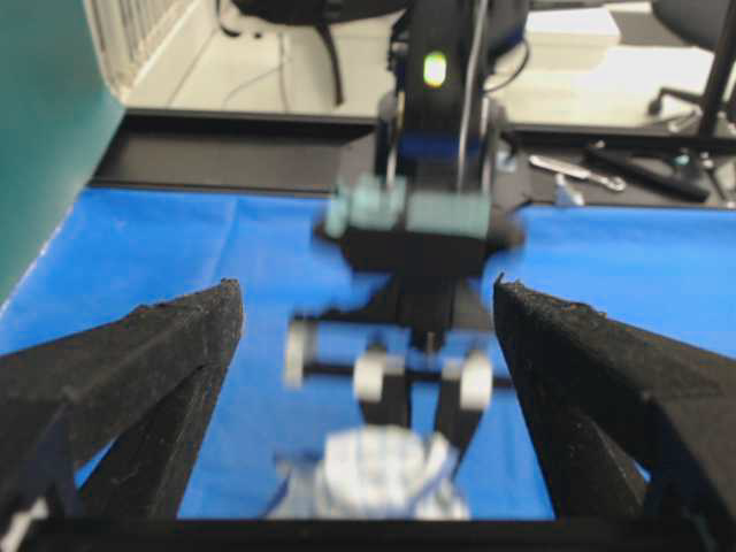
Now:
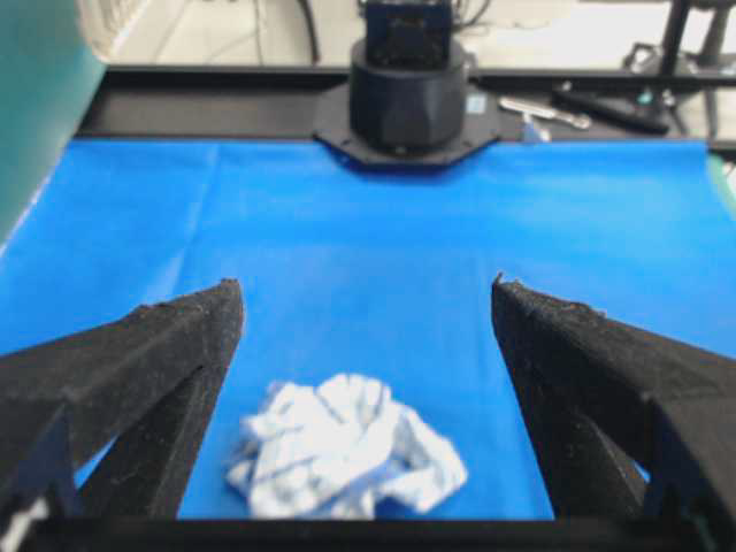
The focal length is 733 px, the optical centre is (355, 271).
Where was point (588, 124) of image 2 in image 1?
[623, 186]
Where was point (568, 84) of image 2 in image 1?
[602, 142]
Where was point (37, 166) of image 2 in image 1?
[48, 214]
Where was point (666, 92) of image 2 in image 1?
[705, 154]
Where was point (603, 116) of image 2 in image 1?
[638, 178]
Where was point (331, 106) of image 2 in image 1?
[356, 159]
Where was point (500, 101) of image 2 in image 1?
[531, 159]
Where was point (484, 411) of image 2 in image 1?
[513, 509]
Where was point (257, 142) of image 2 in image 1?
[276, 194]
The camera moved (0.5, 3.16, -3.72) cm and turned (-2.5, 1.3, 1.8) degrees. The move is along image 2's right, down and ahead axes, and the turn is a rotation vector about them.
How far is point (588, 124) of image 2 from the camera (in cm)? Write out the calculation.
Same point in image 1: (623, 186)
Lens distortion: small
Corrected for the turn = (623, 186) rotated by (2.5, -1.3, -1.8) degrees = (603, 146)
Shift in y = 146 - 124 = 22 px
Pixels from centre = 146 - 271 = -125 px
Depth = (focal length * move down - pixels from centre * move ahead) / shift = (733 * 3.16 - (-125) * (-3.72)) / 22 = (2316.28 - 465) / 22 = 1851.28 / 22 = 84.1 cm
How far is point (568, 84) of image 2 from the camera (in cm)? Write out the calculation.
Same point in image 1: (602, 142)
Lens distortion: small
Corrected for the turn = (602, 142) rotated by (2.5, -1.3, -1.8) degrees = (581, 102)
Shift in y = 102 - 84 = 18 px
Pixels from centre = 102 - 271 = -169 px
Depth = (focal length * move down - pixels from centre * move ahead) / shift = (733 * 3.16 - (-169) * (-3.72)) / 18 = (2316.28 - 628.68) / 18 = 1687.6 / 18 = 93.8 cm
